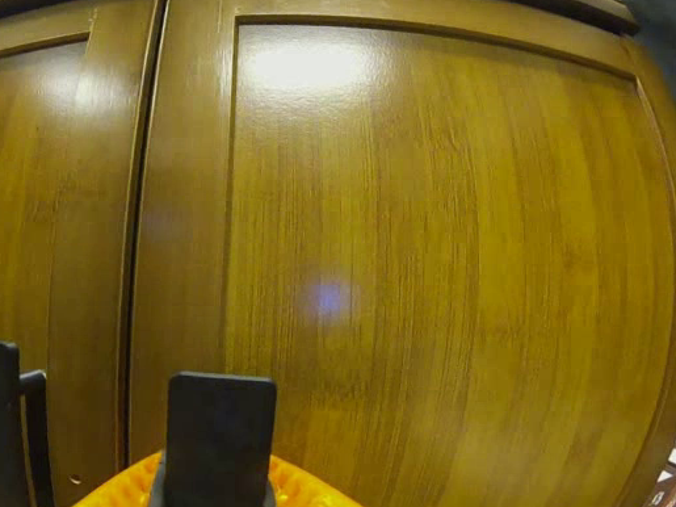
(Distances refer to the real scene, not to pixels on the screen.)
The direct distance between point (83, 172) and point (38, 308) works out to 0.067 meters.
The camera is separated from point (83, 172) by 0.143 meters.
From point (162, 322) to point (369, 0) it is 0.189 meters.
